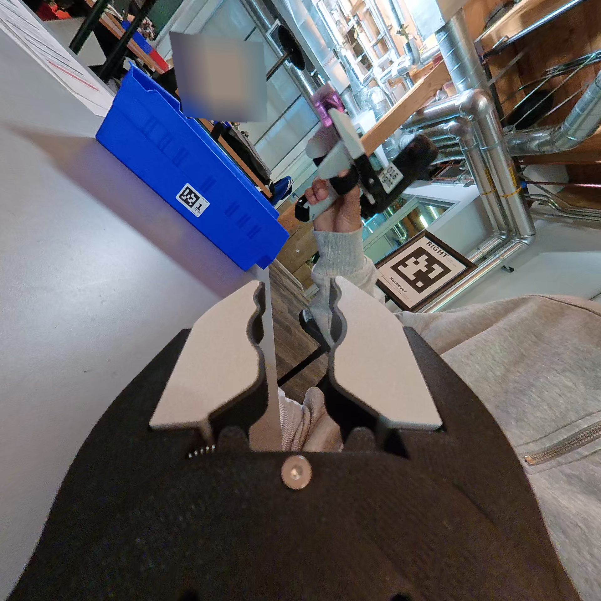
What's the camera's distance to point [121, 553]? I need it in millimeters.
40
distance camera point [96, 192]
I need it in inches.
9.9
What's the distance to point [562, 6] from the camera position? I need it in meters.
1.585
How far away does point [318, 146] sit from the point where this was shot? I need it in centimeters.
33.1
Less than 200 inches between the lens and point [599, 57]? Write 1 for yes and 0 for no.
1
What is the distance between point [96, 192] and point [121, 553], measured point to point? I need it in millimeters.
312
